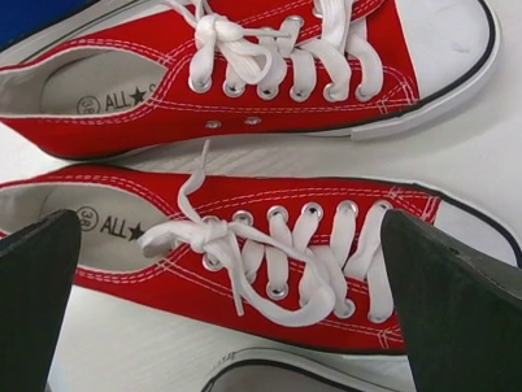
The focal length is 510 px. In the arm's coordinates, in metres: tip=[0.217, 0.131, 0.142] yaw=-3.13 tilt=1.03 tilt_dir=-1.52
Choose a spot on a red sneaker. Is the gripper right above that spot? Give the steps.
Red sneaker: pixel (359, 55)
Spot straight below the gripper: (241, 230)
Offset right in the picture ≈ 0.054 m
Offset up in the picture ≈ 0.080 m
Picture right, in the arm's axes = (cos(yaw), sin(yaw)) = (cos(-3.13), sin(-3.13)) = (-1.000, -0.012)
Picture up, in the arm's axes = (-sin(yaw), cos(yaw)) = (0.012, -1.000)
Move = offset right × picture right + offset up × picture up = 0.054 × (-1.000, -0.012) + 0.080 × (0.012, -1.000) = (-0.053, -0.081) m
Goal = tip + move = (0.217, 0.131) + (-0.053, -0.081) = (0.164, 0.050) m
Distance to move = √((-0.053)² + (-0.081)²) = 0.097 m
Lined up (within 0.02 m)? 0.097 ≥ 0.02, so no
